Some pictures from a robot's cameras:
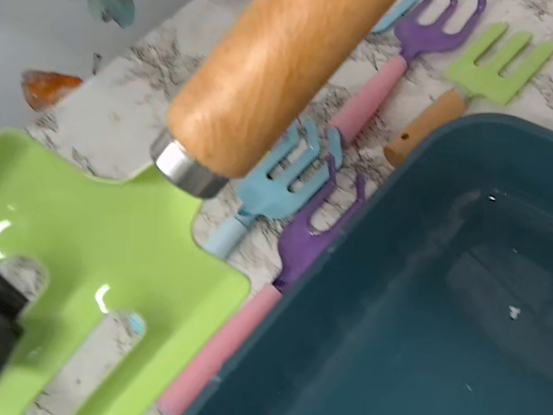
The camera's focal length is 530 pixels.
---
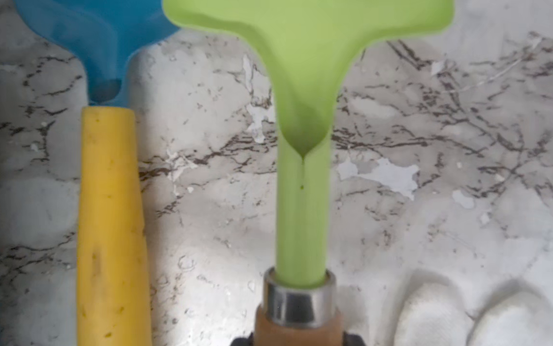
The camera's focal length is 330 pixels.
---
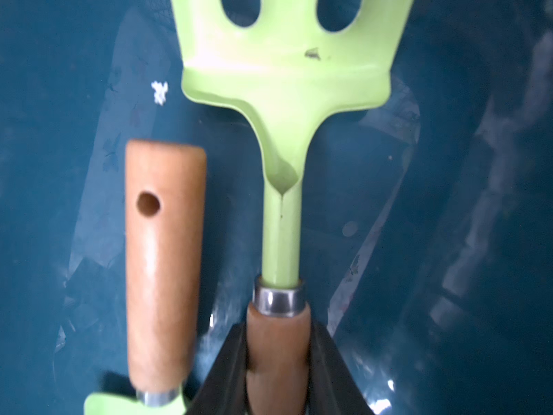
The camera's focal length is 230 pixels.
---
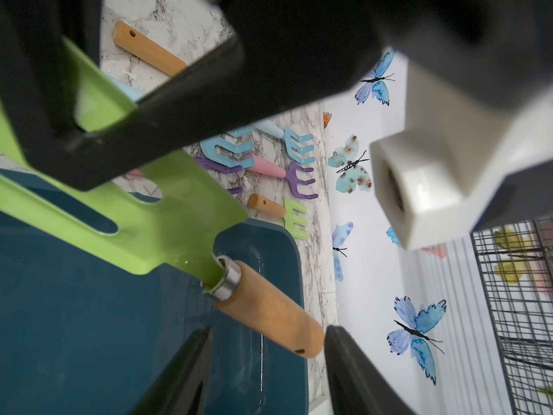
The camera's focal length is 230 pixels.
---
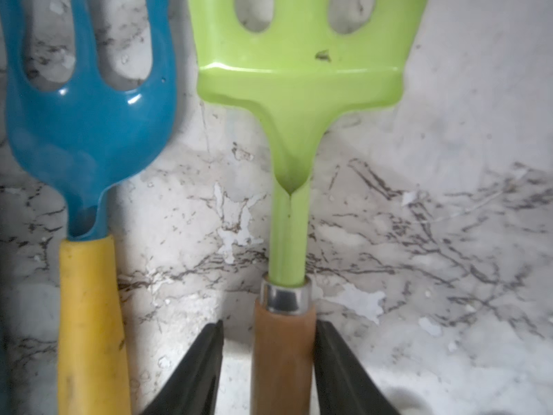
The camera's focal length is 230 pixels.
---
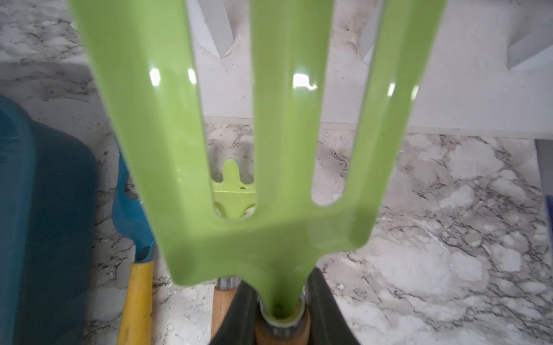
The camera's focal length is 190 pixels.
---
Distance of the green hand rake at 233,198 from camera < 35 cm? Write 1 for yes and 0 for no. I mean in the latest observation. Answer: 1
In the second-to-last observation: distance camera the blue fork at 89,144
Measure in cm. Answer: About 8.3 cm
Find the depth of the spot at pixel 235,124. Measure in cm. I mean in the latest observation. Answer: About 20.1 cm
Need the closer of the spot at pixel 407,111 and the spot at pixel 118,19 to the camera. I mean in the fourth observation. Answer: The spot at pixel 407,111
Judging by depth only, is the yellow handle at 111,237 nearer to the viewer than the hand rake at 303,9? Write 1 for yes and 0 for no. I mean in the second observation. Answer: 0
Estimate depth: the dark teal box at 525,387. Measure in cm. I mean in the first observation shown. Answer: About 29.4 cm
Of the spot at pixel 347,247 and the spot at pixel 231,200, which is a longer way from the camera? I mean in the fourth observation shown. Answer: The spot at pixel 347,247
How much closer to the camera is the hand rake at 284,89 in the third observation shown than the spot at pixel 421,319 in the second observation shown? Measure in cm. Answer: 4.9 cm
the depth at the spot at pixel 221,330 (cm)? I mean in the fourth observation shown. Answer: About 28.5 cm
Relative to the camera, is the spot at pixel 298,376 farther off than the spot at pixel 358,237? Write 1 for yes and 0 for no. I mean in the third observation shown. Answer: 0
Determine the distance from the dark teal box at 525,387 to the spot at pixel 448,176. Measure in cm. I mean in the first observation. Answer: About 13.8 cm
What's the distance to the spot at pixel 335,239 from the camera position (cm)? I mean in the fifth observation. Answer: About 9.4 cm
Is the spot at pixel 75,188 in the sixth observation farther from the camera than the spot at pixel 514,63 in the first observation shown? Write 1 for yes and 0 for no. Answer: 0
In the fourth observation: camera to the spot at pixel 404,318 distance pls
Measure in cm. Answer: About 49.3 cm
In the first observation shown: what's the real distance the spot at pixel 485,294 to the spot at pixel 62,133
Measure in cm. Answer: About 45.5 cm
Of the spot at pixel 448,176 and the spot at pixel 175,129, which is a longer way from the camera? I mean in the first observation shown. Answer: The spot at pixel 448,176
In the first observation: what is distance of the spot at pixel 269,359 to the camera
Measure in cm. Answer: About 31.6 cm
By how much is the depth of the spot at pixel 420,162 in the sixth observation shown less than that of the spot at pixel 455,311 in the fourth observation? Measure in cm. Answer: 24.4 cm
